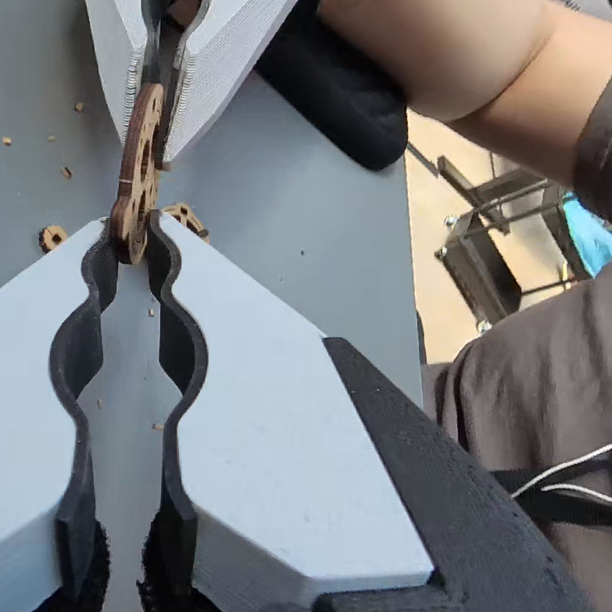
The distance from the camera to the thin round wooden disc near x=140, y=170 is 0.132 m.
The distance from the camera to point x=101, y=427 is 0.178 m.
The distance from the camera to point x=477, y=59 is 0.398 m.
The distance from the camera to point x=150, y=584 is 0.176 m.
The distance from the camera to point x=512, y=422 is 0.415 m.
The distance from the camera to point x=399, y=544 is 0.073 m.
